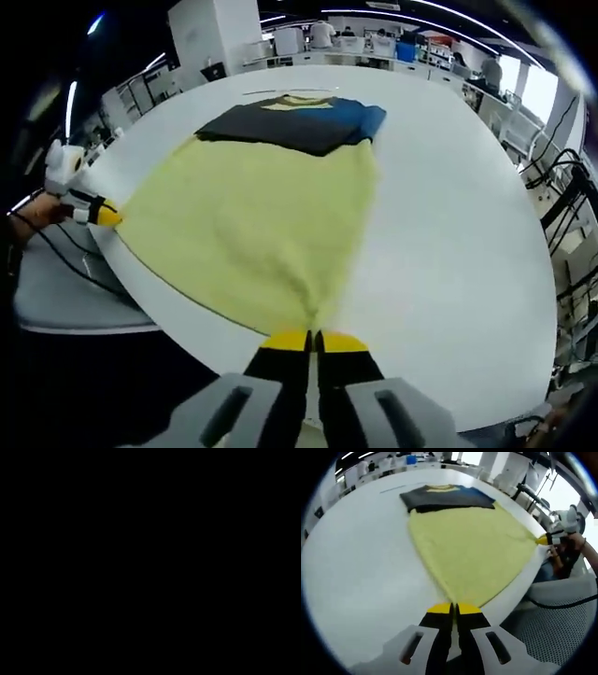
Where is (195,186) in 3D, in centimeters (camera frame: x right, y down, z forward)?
(-14.2, -6.4, 21.2)

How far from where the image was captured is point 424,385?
90mm

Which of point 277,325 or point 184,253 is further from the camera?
point 184,253

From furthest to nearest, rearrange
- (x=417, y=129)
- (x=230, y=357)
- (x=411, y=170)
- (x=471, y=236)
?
(x=417, y=129)
(x=411, y=170)
(x=471, y=236)
(x=230, y=357)

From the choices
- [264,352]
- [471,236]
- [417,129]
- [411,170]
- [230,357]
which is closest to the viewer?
[264,352]

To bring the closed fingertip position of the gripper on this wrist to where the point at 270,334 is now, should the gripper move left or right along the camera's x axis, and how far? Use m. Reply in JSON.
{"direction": "left", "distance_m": 0.037}

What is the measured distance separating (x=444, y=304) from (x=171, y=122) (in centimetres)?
82.6

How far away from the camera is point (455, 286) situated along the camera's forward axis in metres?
0.126

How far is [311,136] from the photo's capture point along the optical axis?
240mm

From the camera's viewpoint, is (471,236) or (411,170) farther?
(411,170)

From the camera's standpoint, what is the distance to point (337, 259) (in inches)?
5.71

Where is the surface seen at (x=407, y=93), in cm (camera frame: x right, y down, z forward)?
(28.9, -42.7, 40.5)

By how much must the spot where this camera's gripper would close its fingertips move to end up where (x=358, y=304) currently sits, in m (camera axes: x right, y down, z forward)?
(0.023, -0.008, 0.003)

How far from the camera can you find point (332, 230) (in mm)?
158

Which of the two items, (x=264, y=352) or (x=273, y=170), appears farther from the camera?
(x=273, y=170)

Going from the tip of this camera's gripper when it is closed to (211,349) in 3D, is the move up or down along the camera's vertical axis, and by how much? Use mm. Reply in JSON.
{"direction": "down", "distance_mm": 29}

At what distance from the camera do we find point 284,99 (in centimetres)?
36.1

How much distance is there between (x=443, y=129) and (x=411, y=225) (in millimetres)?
277

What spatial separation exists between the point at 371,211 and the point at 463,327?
0.132 meters

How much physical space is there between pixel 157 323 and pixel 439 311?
9.49 inches

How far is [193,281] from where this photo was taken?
0.146 metres

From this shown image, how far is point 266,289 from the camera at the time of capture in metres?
0.136

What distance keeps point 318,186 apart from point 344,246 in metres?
0.070

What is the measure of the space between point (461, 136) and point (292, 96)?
0.382m

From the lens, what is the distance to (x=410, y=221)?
0.538 ft

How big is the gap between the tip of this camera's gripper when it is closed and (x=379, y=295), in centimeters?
4.2

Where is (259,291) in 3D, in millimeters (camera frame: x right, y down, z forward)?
(-36, 39, 136)
